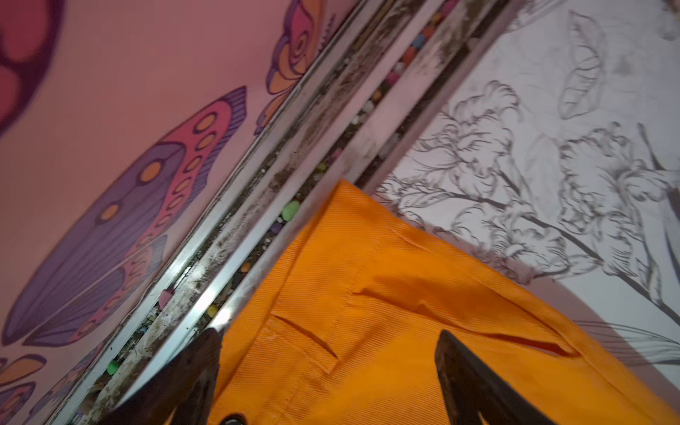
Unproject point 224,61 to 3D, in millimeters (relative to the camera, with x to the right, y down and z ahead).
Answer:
(-44, -57, 100)

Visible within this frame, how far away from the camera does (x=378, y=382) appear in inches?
6.74

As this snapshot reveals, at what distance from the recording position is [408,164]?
16.6 centimetres

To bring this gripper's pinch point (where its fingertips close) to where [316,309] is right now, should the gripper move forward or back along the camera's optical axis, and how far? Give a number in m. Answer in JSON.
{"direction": "forward", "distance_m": 0.072}

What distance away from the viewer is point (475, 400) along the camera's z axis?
0.071 metres

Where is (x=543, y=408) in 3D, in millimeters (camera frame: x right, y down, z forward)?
(161, 140, 178)

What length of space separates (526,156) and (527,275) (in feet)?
0.274

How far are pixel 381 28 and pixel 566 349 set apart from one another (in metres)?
0.261

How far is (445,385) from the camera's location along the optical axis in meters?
0.087

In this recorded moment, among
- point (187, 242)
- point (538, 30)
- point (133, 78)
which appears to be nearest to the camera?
point (133, 78)

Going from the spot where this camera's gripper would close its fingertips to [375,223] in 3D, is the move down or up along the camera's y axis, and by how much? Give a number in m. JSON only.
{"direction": "up", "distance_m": 0.041}

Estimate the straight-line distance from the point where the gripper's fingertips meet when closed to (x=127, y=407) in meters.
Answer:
0.062

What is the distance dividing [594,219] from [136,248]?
316 millimetres

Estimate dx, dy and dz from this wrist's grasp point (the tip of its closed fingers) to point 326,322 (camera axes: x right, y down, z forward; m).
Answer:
(-0.002, 0.025, 0.073)

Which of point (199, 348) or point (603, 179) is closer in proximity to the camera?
point (199, 348)

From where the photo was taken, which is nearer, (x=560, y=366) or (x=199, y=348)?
(x=199, y=348)

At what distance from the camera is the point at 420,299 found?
16.6 cm

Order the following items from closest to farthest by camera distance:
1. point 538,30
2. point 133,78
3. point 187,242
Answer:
1. point 133,78
2. point 538,30
3. point 187,242

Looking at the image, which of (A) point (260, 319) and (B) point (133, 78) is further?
(A) point (260, 319)

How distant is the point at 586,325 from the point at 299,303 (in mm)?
225

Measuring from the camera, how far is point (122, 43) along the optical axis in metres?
0.061

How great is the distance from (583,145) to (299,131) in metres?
0.212

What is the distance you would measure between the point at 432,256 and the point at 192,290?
202 millimetres

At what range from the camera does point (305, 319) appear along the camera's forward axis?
0.168m

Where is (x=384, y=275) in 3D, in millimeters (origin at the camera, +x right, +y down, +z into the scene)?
(39, 44, 167)

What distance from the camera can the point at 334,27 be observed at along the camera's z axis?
0.187 meters

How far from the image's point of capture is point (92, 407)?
210 mm
